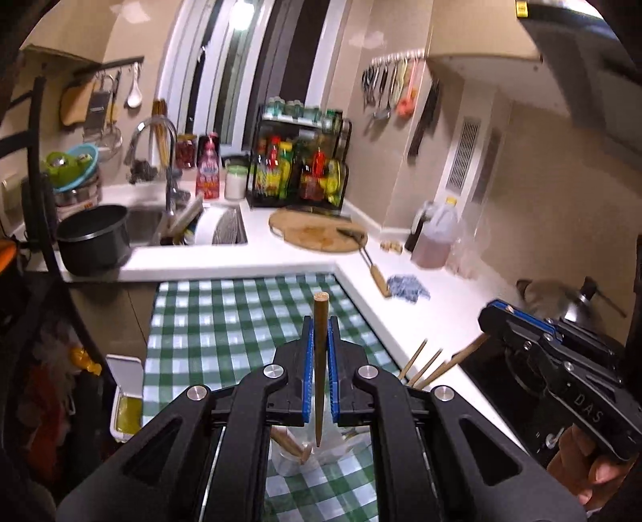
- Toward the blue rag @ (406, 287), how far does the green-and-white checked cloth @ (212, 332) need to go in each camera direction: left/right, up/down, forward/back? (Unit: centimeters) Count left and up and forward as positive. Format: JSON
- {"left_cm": -43.7, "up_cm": 7.9, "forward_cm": 14.9}
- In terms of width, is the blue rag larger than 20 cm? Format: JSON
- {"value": false}
